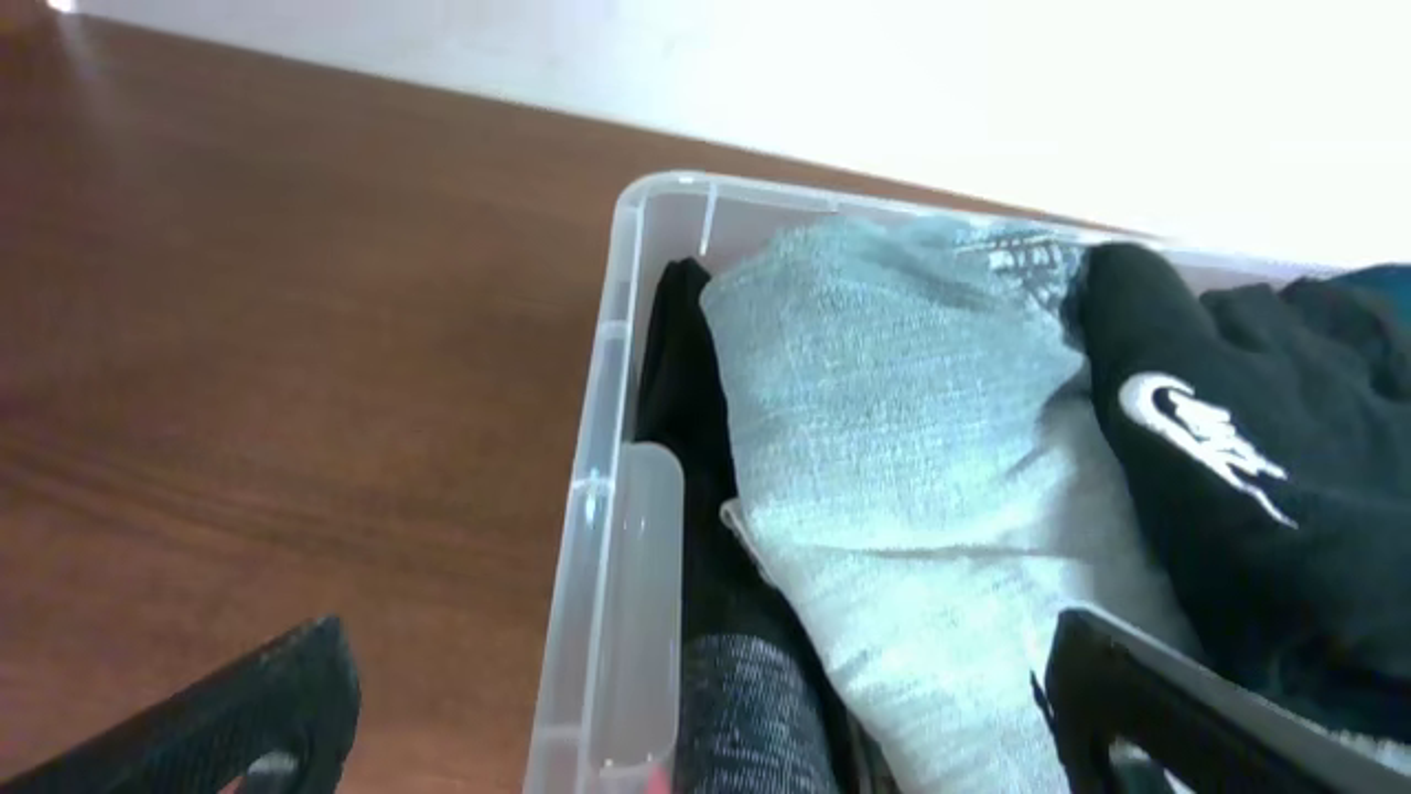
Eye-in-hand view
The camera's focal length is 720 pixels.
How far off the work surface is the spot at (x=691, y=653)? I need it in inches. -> 3.8
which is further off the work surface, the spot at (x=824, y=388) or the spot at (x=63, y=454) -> spot at (x=824, y=388)
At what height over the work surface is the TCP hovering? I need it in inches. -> 6.5
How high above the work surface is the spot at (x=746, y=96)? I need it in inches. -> 1.4
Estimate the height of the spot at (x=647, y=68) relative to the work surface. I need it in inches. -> 1.7
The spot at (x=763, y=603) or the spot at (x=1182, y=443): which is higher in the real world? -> spot at (x=1182, y=443)
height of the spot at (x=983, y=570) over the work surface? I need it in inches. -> 5.0
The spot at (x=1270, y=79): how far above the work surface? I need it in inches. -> 4.8
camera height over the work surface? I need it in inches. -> 10.0
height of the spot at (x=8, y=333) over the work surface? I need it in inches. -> 0.0
